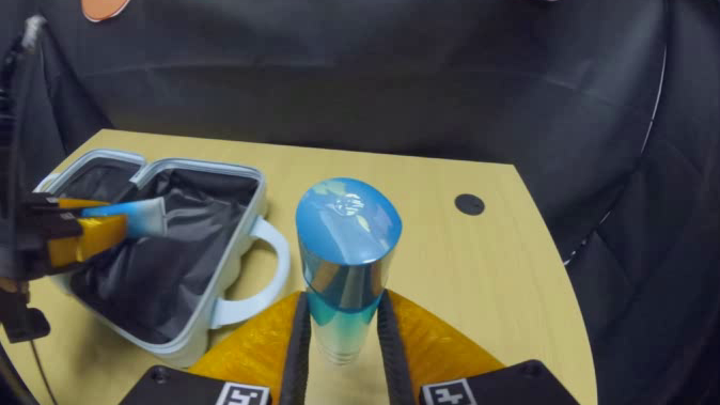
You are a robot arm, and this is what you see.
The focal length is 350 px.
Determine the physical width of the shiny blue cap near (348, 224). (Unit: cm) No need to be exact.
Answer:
3 centimeters
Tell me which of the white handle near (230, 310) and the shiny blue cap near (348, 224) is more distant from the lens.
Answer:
the white handle
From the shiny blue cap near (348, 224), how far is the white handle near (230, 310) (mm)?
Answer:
329 millimeters
